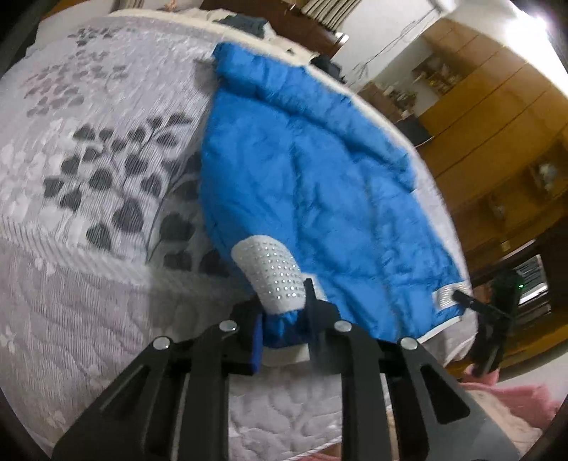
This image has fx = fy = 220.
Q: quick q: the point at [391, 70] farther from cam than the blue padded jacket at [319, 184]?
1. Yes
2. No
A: 1. Yes
